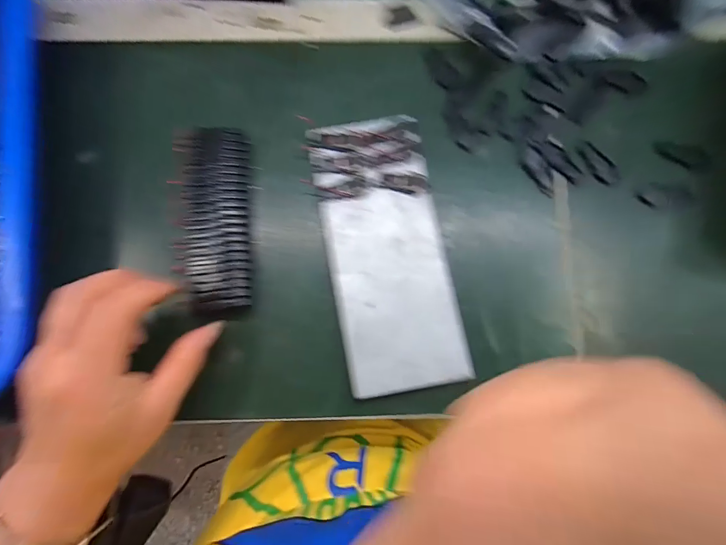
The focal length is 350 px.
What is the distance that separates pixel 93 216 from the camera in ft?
0.869

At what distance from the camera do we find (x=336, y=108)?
0.958 feet

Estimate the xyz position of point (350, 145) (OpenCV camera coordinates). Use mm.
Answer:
(-9, -95, 266)

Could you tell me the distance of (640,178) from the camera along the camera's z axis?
27.3 cm

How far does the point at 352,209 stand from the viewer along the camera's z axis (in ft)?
0.849

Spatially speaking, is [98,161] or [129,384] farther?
[98,161]

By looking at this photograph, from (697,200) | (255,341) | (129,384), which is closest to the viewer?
(129,384)

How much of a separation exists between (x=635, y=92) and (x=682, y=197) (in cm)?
9.3

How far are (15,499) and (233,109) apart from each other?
273 millimetres

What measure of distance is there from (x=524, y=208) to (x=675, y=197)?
114 millimetres

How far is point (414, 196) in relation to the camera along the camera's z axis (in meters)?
0.263

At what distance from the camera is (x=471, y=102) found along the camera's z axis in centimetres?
28.6

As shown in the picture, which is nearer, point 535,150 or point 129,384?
point 129,384

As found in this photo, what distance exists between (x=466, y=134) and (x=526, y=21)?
11.2cm

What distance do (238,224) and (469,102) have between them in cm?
20.7

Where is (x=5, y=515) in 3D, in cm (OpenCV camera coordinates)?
(-18.1, 12.3, 17.9)

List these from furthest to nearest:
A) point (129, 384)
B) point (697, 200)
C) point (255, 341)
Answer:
1. point (697, 200)
2. point (255, 341)
3. point (129, 384)

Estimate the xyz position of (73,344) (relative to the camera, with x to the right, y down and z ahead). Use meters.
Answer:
(-0.142, 0.036, 0.174)

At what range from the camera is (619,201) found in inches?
10.67

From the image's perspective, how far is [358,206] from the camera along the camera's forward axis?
0.260 m

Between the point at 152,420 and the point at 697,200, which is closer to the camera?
the point at 152,420

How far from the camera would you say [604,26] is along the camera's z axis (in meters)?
0.290

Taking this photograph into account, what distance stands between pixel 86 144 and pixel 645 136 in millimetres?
440
